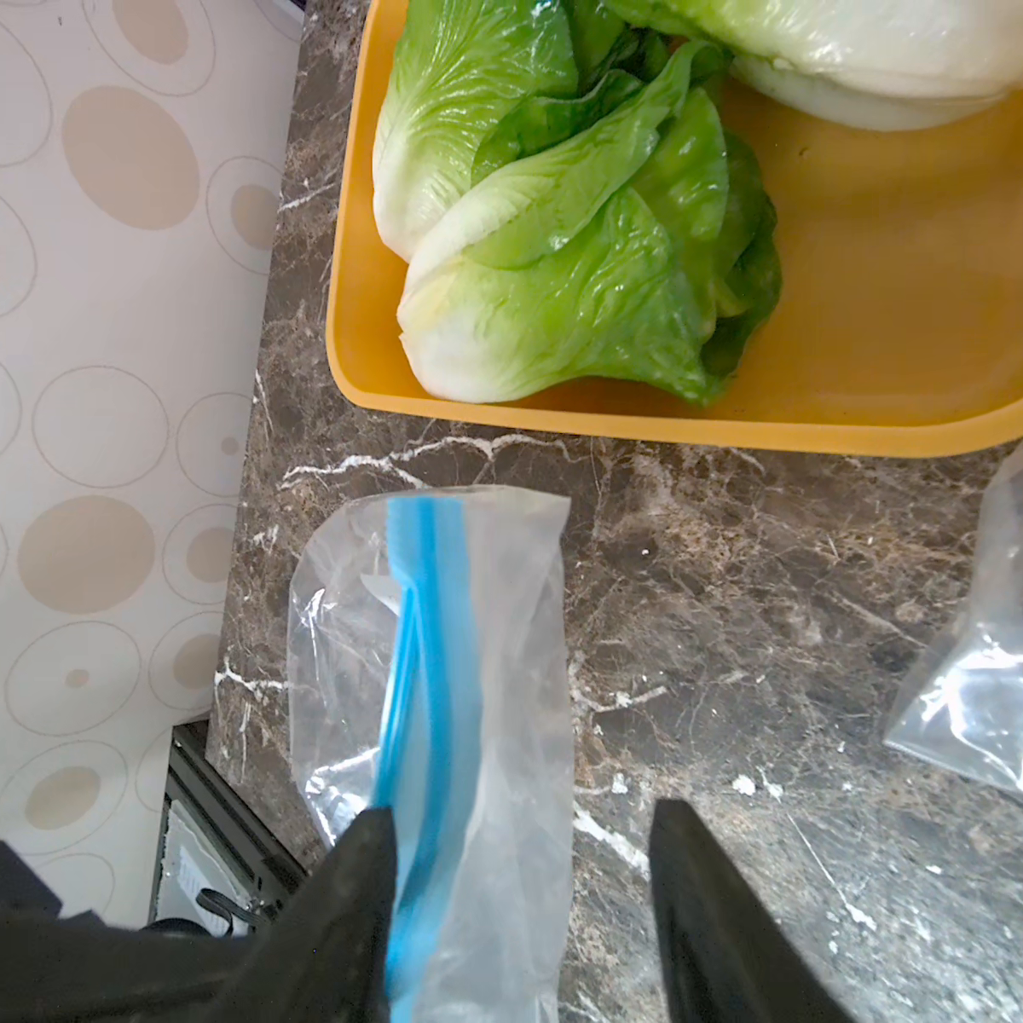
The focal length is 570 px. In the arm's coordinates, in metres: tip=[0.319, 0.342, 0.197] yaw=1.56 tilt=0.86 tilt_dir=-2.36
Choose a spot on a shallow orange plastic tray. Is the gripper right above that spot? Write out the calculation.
Shallow orange plastic tray: pixel (947, 312)
Going straight down, the gripper lands at: (810, 677)
Gap right in the image ≈ 0.054 m
Gap up in the image ≈ 0.130 m
Image right, in the arm's axes = (cos(yaw), sin(yaw)) = (cos(1.56), sin(1.56)) = (0.011, 1.000)
Image up, in the arm's axes = (-sin(yaw), cos(yaw)) = (-1.000, 0.011)
Move = gap right × image right + gap up × image up = 0.054 × (0.011, 1.000) + 0.130 × (-1.000, 0.011) = (-0.129, 0.055) m
Goal = tip + move = (0.319, 0.342) + (-0.129, 0.055) = (0.190, 0.397) m
Length of the move = √((-0.129)² + 0.055²) = 0.140 m
Lined up (within 0.02 m)? 0.140 ≥ 0.02, so no
